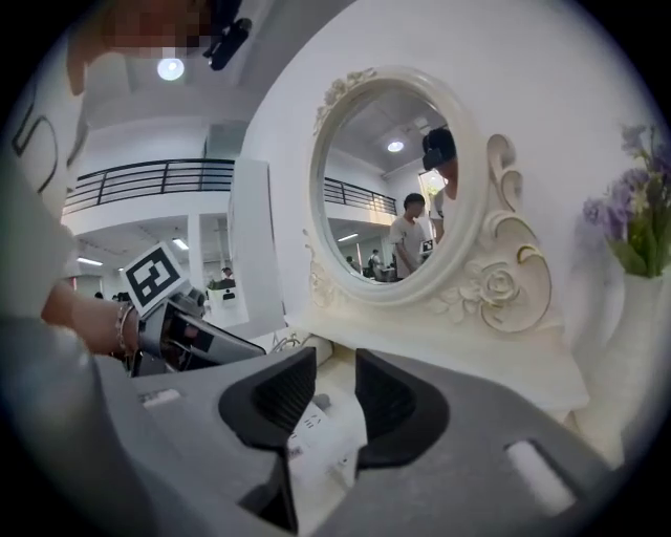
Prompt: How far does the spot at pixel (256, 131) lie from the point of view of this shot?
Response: 1470 millimetres

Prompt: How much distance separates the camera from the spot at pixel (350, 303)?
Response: 473 millimetres

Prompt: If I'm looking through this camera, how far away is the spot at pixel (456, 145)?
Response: 192 millimetres

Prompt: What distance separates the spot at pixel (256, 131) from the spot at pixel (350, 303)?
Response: 2328 millimetres

